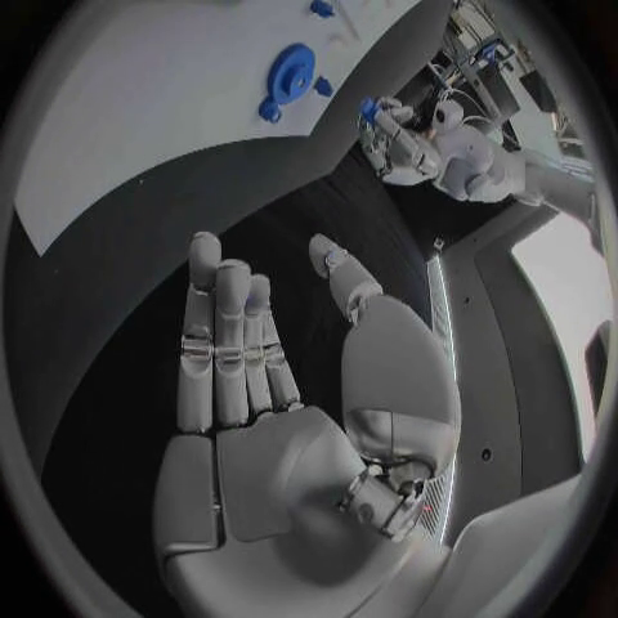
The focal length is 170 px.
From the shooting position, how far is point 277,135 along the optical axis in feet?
0.689

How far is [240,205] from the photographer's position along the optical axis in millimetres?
308

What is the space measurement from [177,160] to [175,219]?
0.254ft

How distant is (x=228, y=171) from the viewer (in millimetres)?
200

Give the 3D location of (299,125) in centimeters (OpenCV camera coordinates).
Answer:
(-0.8, -24.3, 22.8)

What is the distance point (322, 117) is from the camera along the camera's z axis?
0.857 ft

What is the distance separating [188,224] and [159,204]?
0.078 m

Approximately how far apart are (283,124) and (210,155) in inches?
4.67

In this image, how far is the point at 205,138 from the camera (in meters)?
0.122

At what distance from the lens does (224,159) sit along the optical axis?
0.173 meters

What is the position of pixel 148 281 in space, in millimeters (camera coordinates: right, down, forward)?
(-237, -33, 202)

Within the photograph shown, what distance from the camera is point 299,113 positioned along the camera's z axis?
20.0 cm

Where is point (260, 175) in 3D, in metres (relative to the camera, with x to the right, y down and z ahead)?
(-0.080, -0.197, 0.282)

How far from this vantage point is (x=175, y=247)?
0.219m

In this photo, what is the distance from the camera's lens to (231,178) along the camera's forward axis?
21.6cm

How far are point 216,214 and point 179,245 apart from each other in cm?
7.6
